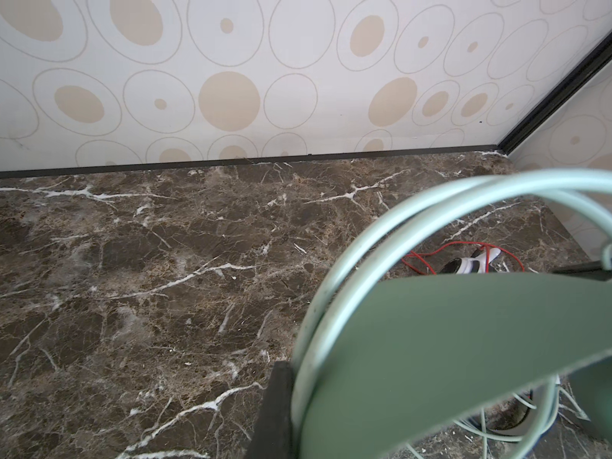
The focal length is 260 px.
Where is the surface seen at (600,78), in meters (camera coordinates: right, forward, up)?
(0.633, 0.576, 0.305)

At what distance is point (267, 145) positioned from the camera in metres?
0.541

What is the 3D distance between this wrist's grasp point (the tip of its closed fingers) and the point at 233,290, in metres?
0.311

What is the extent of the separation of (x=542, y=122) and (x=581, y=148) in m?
0.103

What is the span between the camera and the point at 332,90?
0.483m

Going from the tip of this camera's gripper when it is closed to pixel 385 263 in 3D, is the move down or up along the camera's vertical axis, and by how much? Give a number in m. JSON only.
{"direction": "up", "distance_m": 0.042}

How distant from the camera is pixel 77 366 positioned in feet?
0.990

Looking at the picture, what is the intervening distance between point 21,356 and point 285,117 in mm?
502

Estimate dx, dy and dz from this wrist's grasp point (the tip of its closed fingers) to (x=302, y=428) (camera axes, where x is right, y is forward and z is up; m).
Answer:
(0.003, -0.028, 0.003)

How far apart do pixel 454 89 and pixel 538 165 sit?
1.153 ft

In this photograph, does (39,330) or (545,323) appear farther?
(39,330)

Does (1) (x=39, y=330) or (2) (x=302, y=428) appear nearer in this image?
(2) (x=302, y=428)

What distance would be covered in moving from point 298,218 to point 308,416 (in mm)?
410

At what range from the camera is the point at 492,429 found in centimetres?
36.6

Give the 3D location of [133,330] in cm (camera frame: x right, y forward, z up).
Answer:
(-22.8, 33.2, -12.4)

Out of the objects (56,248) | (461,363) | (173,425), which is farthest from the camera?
(56,248)

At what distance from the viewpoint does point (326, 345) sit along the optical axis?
2.84 inches

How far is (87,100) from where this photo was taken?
37.7cm

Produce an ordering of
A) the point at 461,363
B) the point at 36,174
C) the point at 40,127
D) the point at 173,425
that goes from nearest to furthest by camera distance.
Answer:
the point at 461,363, the point at 173,425, the point at 40,127, the point at 36,174

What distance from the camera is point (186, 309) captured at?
358mm

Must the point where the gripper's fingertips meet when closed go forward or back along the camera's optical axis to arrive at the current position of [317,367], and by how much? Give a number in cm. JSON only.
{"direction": "back", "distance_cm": 2.2}

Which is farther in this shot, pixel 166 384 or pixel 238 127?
pixel 238 127

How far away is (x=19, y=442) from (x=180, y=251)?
24.7cm

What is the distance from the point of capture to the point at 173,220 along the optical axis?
1.375 ft

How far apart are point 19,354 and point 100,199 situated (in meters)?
0.219

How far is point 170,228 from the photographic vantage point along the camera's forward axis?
0.412m

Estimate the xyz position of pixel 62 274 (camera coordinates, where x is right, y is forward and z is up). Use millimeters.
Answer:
(-340, 346, -58)
